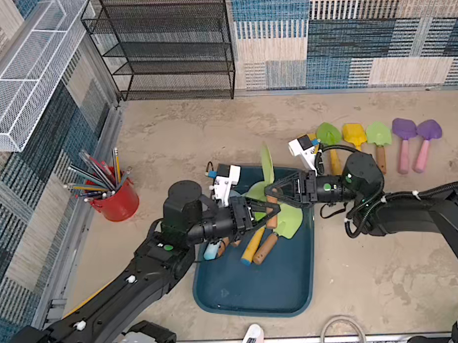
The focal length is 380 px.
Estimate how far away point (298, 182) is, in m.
0.75
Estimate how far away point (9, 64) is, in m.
0.75
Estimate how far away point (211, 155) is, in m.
1.07
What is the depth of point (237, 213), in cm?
68.9
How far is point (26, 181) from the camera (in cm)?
83.8
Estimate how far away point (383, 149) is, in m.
1.07
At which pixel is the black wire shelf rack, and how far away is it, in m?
(152, 41), 1.110 m
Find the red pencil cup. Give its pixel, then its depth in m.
(127, 196), 0.981 m
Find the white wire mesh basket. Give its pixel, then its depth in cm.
(7, 117), 71.8 cm
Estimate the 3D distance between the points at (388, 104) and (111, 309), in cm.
96.1
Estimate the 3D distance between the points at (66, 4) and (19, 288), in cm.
67.1
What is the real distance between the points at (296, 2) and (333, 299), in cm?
75.4
